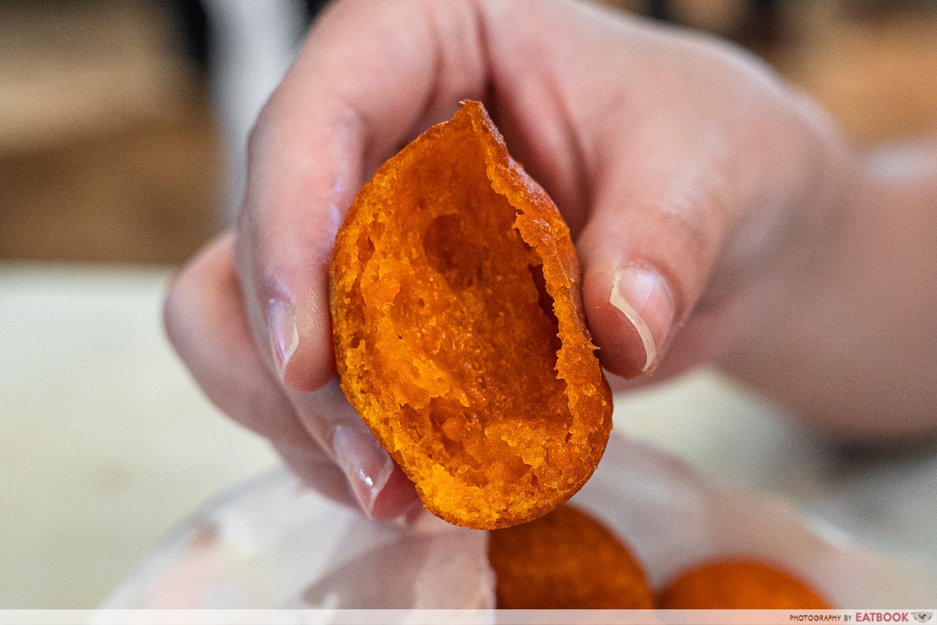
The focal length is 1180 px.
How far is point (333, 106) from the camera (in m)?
0.19
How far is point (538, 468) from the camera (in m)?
0.15
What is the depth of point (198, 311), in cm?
21.6
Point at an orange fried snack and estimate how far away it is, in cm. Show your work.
Position in the image: (470, 330)
Endpoints: (421, 135), (515, 521)
Apparent size = sqrt((515 - 421)^2 + (521 - 135)^2) = 397 px
True size: about 5.3 cm
Depth = focal length * true size / apparent size = 1180 * 5.3 / 397 = 15.8 cm
